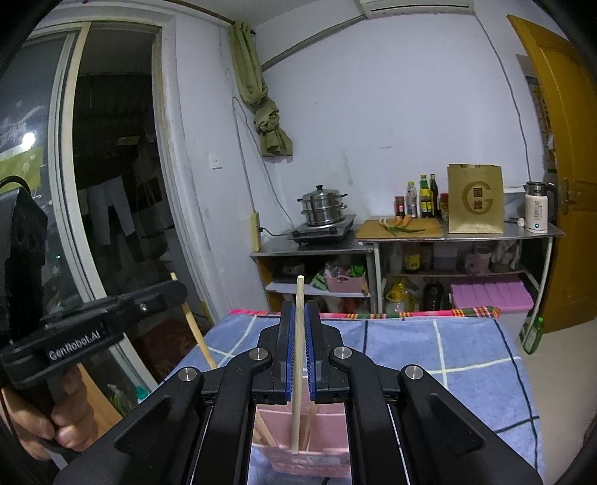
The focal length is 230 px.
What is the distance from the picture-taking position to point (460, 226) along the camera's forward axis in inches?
33.99

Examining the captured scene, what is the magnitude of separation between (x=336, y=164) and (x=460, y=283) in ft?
3.66

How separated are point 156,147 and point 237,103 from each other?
1608 millimetres

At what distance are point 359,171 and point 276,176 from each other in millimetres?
620

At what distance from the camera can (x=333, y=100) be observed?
1.29 metres

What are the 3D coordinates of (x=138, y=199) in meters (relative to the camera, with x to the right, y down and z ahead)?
(-2.083, -0.670, 2.434)

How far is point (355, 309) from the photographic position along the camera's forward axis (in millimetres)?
1374

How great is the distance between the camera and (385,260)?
1238 millimetres

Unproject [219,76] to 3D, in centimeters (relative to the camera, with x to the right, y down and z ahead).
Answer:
(-49.6, -110.9, 108.7)

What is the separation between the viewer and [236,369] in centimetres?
6.8

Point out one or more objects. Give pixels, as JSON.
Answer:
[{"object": "pink basket", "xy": [309, 463]}]

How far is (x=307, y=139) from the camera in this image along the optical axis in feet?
4.86

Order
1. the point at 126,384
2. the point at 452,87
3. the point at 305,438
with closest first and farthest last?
the point at 305,438 → the point at 126,384 → the point at 452,87

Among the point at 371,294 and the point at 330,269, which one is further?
the point at 330,269

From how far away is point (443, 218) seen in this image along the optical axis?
3.634 ft

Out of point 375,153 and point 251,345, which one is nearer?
point 251,345

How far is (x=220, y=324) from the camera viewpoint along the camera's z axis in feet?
2.10

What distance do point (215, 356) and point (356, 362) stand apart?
54.2 cm
